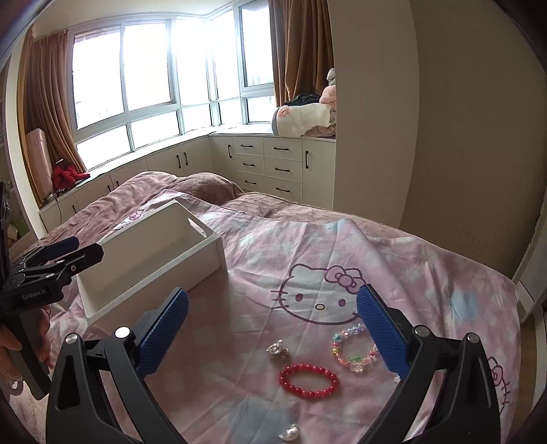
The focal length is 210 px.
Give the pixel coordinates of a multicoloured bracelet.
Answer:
(354, 348)

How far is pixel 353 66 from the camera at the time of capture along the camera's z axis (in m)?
0.658

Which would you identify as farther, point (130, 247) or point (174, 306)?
point (130, 247)

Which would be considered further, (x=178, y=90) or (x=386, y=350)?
(x=178, y=90)

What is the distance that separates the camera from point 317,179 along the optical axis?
1458 millimetres

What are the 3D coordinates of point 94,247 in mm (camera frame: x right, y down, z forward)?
(-196, 22, 167)

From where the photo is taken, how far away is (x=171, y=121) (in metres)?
2.128

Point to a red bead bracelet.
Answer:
(308, 382)

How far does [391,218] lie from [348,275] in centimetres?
72.3

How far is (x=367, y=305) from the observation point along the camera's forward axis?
0.092 meters

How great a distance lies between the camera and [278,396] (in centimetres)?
21.6

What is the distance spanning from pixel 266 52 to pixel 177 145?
1.390 m

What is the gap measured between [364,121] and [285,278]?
779 millimetres

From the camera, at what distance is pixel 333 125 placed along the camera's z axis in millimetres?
1237

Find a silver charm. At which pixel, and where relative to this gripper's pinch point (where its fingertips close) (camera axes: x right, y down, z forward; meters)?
[279, 350], offset (0.007, 0.146, 0.143)

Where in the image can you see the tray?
(154, 266)

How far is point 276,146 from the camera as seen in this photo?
1.528 metres

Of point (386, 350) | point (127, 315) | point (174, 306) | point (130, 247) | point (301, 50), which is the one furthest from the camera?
point (301, 50)

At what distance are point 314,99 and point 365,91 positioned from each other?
0.653 metres

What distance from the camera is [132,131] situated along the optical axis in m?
1.761

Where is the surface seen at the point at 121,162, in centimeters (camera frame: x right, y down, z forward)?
(-135.8, -58.2, 145.0)
